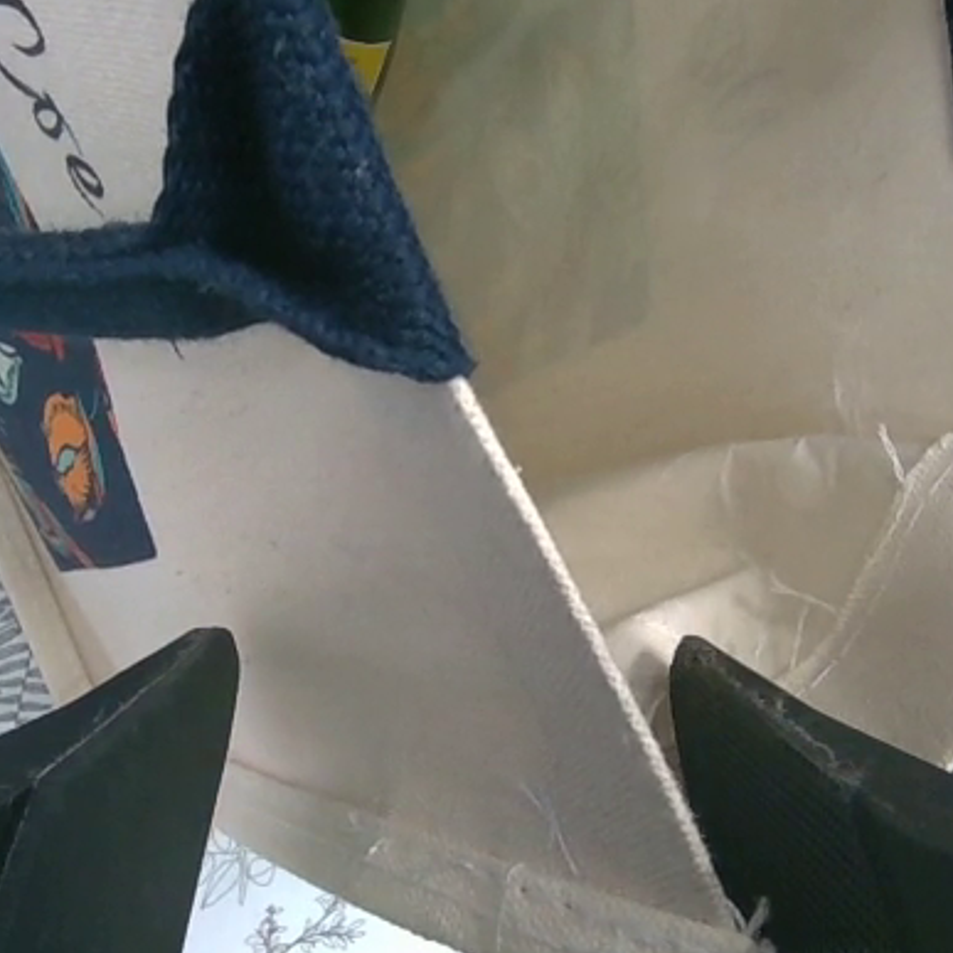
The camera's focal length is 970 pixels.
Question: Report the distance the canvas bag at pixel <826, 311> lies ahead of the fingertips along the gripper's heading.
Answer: 2.8 inches

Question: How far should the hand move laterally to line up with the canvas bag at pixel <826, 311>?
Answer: right 2.9 inches

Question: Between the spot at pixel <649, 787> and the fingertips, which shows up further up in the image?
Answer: the fingertips

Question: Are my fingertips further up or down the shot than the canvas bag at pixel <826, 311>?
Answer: down

